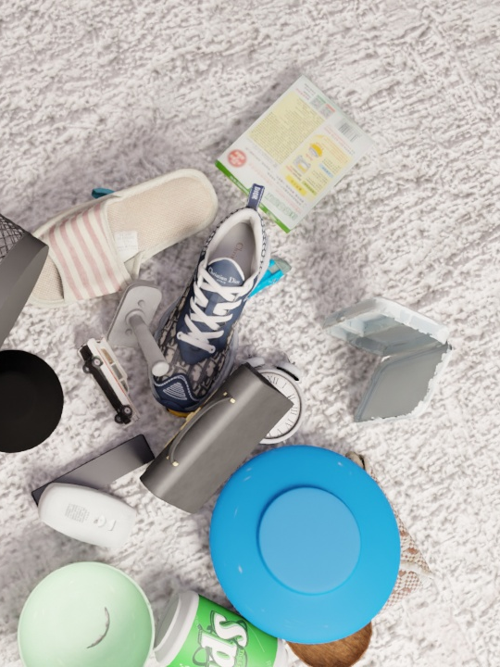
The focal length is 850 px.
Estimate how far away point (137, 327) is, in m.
0.95
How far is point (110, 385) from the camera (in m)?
1.00
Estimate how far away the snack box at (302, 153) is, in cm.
109.6
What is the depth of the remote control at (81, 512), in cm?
98.6
